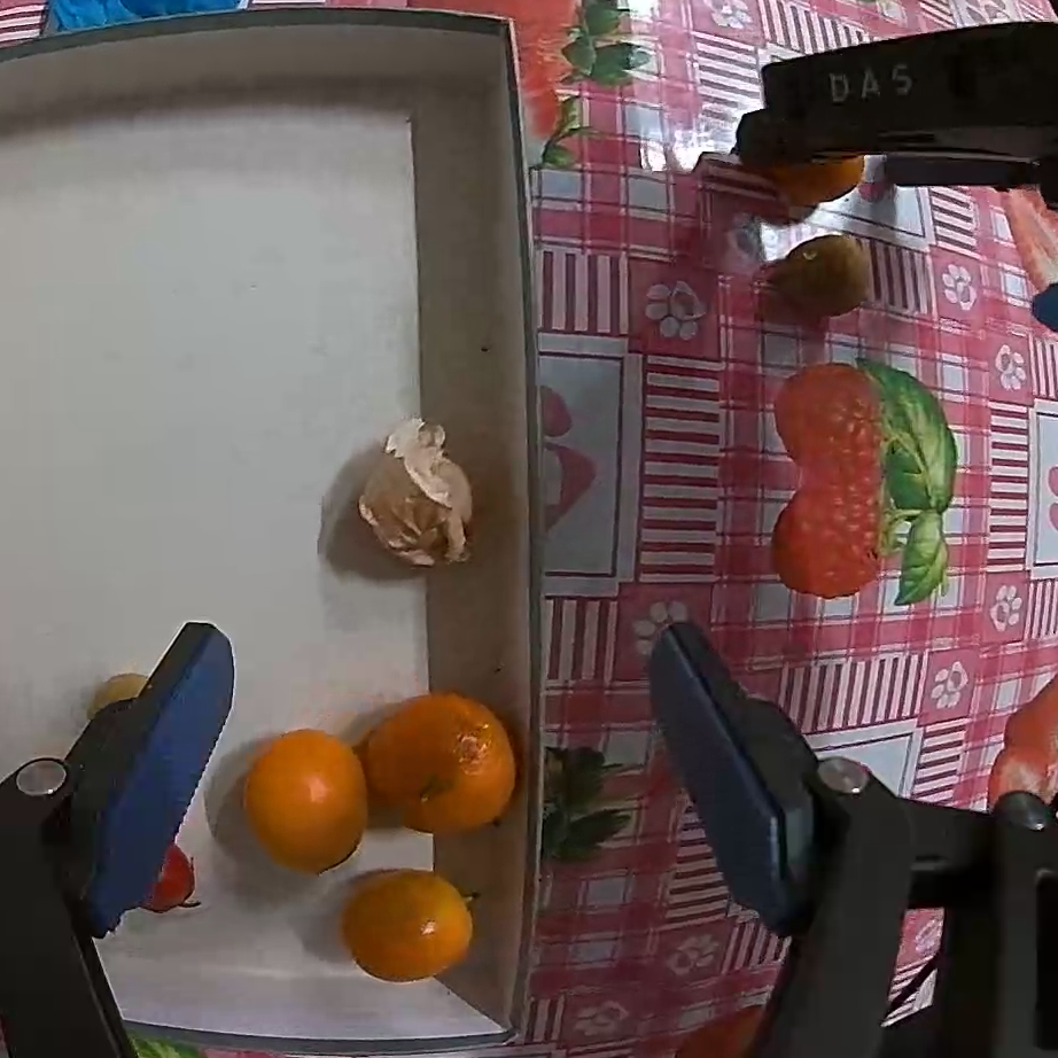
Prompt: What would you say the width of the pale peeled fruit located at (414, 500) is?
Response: 2.6 cm.

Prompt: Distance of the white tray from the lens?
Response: 18.1 cm.

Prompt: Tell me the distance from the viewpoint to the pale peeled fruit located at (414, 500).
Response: 15.9 cm.

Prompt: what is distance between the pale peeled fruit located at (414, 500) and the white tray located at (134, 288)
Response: 10.1 cm.

